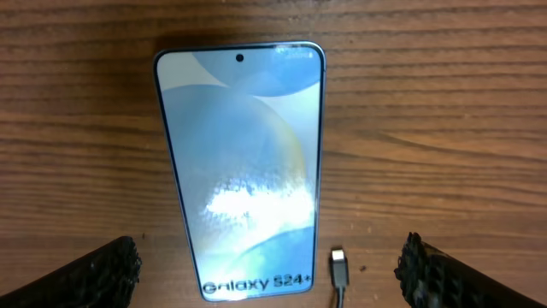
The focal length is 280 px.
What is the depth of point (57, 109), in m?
0.13
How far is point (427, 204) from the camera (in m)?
0.18
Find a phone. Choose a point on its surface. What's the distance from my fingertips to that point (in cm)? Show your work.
Where the fingertips would meet: pixel (271, 253), depth ≈ 9.5 cm
Phone: pixel (240, 92), depth ≈ 12.3 cm
Ahead = object depth - fingertip depth = 12.3 - 9.5 = 2.8 cm
Right of the fingertips ≈ -1.4 cm
Down from the fingertips ≈ -6.1 cm
Total distance = √(ahead² + right² + down²) = √(2.8² + (-1.4)² + (-6.1)²) = 6.9 cm
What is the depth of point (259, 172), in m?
0.14
